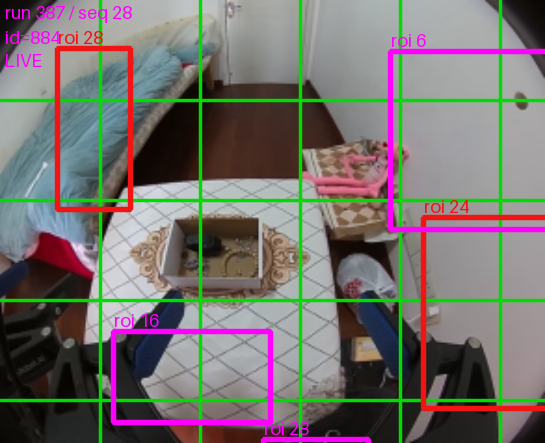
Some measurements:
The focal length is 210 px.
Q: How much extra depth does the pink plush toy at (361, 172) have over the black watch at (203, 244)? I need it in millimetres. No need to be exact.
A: 495 millimetres
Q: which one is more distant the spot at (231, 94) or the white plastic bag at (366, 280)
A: The spot at (231, 94)
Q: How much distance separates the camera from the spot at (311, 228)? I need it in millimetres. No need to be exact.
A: 477 millimetres
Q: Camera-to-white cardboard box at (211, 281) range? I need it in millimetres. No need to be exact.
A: 355 millimetres
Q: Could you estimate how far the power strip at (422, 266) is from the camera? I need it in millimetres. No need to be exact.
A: 602 millimetres
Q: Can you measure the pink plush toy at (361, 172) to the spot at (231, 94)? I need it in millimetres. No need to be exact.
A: 1696 millimetres
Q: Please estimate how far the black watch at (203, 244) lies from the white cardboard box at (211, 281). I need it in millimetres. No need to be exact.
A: 81 millimetres
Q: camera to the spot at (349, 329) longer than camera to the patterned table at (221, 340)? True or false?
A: True
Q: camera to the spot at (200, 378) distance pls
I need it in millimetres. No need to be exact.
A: 305 millimetres
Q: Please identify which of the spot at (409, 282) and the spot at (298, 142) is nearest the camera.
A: The spot at (409, 282)
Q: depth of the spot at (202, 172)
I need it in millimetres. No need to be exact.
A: 1196 millimetres
